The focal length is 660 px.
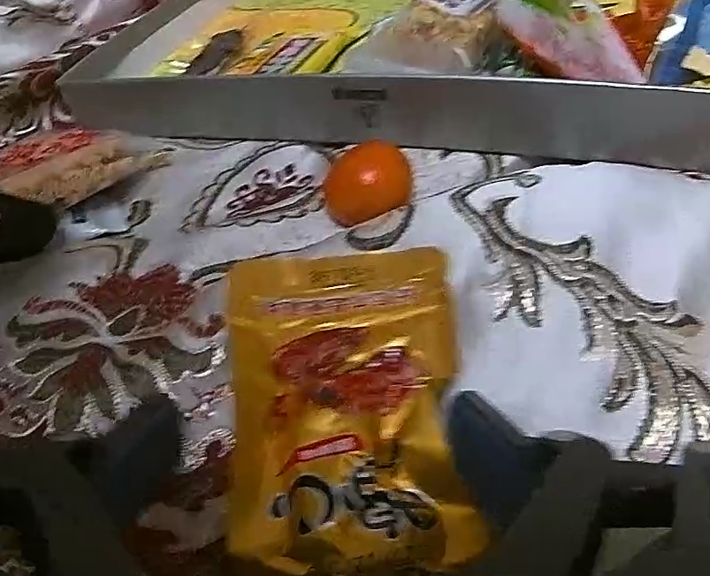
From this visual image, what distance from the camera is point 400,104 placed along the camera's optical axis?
0.849 feet

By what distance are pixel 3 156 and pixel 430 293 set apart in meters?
0.23

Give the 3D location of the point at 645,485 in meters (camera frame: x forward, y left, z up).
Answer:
(0.081, -0.039, -0.027)

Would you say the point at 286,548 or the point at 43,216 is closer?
the point at 286,548

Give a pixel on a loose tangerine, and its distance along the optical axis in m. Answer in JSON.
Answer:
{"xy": [369, 181], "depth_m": 0.233}

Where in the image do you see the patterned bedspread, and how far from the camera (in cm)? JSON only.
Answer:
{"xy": [703, 276], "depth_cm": 17.4}

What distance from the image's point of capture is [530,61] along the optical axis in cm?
25.7

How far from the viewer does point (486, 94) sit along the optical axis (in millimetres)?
241

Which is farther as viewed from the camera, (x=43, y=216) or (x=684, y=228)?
(x=43, y=216)

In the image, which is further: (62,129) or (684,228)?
(62,129)

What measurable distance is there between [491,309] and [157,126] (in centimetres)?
21.7

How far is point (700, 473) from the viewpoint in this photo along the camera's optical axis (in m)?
0.08

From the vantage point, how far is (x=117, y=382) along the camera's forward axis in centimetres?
17.4

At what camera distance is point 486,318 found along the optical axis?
0.18m

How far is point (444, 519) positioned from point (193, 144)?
9.15 inches

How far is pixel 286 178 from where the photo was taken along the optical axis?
0.28 meters

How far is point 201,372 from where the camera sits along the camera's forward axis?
0.580 ft

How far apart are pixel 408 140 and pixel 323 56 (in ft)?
0.36

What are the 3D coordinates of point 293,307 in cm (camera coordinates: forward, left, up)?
(17.8, 1.6, -0.5)

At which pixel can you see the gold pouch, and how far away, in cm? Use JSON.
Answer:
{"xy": [349, 418], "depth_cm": 15.7}
